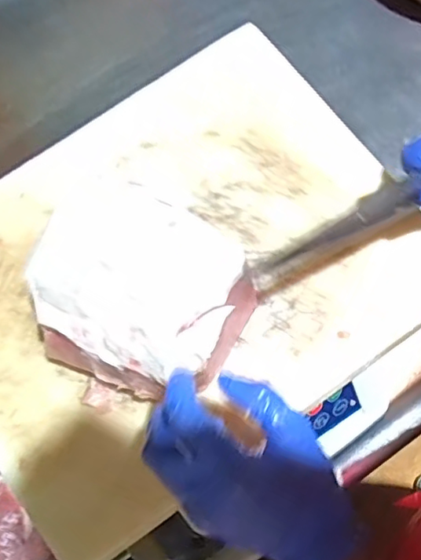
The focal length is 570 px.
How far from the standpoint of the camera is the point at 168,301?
1.301ft

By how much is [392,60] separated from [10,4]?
19.76 inches

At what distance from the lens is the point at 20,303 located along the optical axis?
49.7cm

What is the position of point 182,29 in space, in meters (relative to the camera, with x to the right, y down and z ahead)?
(-0.021, -0.303, 0.875)

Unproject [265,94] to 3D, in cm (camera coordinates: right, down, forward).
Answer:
(5.2, -14.6, 54.0)

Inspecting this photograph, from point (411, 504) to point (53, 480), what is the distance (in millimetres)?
258

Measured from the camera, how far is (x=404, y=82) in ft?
2.518

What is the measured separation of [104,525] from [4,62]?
0.665 m

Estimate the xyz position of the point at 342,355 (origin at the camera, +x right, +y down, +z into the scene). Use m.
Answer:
(0.100, 0.058, 0.427)

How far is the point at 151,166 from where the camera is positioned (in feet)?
1.741

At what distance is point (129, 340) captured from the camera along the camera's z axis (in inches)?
15.93

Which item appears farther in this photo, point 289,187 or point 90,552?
point 289,187

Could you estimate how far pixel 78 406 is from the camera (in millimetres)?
448

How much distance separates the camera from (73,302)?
422 mm

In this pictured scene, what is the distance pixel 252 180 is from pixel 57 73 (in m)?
0.445

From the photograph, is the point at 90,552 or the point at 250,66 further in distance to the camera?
the point at 250,66

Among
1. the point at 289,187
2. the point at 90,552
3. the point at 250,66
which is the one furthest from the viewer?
the point at 250,66

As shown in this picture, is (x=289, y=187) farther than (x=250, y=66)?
No

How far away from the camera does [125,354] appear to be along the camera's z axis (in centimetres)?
40.9

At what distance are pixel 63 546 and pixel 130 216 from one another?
0.232 metres

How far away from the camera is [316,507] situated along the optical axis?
1.062 feet

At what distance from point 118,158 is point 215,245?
166 millimetres

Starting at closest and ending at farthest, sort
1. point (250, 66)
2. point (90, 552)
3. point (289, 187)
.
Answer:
1. point (90, 552)
2. point (289, 187)
3. point (250, 66)
